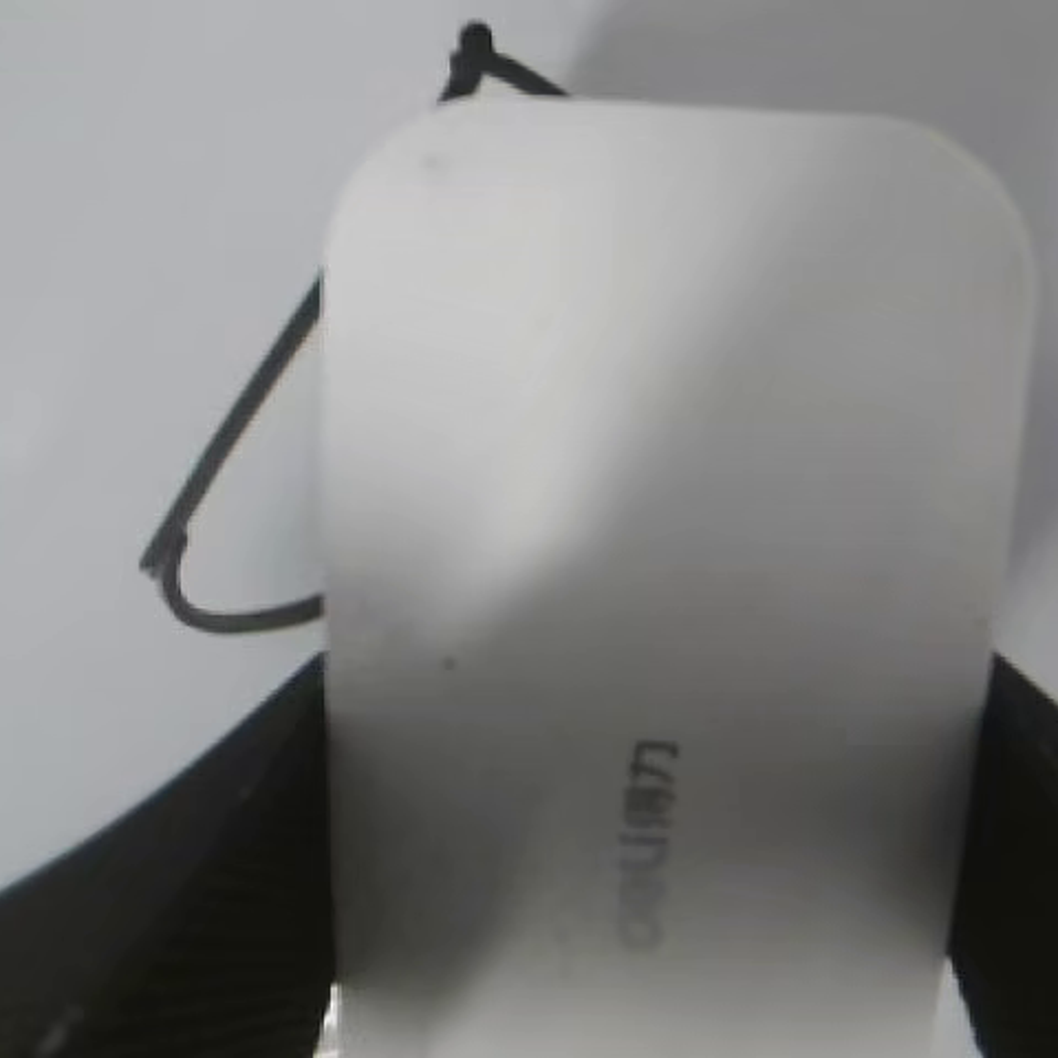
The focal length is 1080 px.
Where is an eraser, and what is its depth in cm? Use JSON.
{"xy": [660, 574], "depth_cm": 9.4}
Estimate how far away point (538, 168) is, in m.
0.09
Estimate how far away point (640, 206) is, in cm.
8.9
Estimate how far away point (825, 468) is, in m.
0.09
